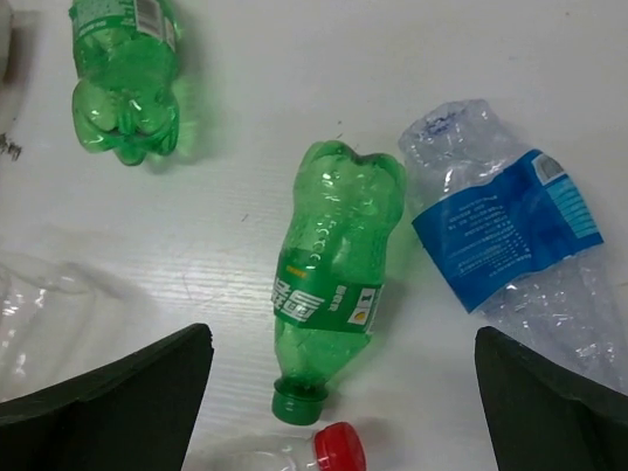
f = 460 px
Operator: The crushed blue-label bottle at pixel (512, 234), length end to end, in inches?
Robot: 3 in.
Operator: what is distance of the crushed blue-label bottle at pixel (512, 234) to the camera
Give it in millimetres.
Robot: 240 mm.
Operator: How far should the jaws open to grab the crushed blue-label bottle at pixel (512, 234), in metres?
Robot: 0.05 m.
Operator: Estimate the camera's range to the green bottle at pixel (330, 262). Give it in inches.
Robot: 9 in.
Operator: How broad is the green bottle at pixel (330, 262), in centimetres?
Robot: 6 cm.
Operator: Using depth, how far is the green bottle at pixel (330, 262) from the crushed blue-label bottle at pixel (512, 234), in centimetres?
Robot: 10 cm.
